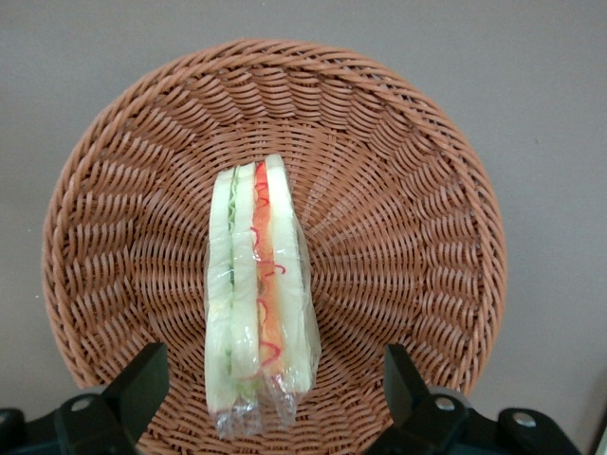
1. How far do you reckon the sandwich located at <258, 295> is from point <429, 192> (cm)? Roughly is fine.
Best guess: 14 centimeters.
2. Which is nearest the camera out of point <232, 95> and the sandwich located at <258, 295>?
The sandwich located at <258, 295>.
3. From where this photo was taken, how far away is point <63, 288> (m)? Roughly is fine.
Roughly 0.23 meters from the viewpoint.
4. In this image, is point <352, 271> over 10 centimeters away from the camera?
yes
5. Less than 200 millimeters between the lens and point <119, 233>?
no
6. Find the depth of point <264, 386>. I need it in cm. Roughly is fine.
Looks like 17 centimeters.
